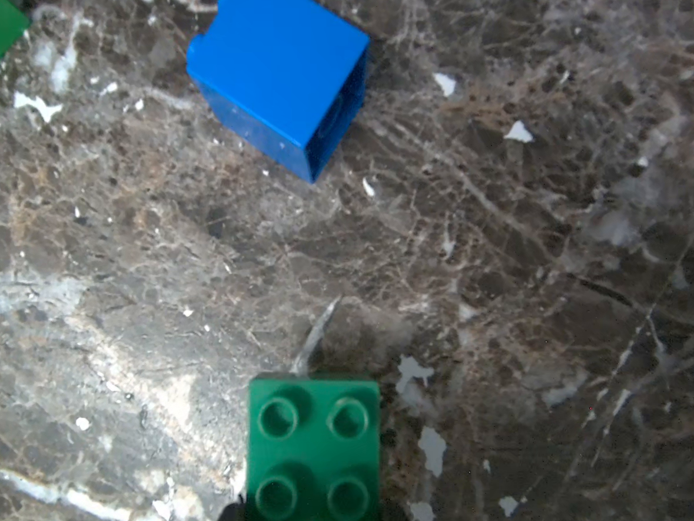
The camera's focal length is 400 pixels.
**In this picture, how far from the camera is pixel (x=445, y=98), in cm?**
Approximately 14.0 cm.

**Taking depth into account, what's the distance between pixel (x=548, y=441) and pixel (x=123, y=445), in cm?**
Approximately 14.2 cm.

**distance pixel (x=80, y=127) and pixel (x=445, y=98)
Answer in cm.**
Approximately 12.8 cm.

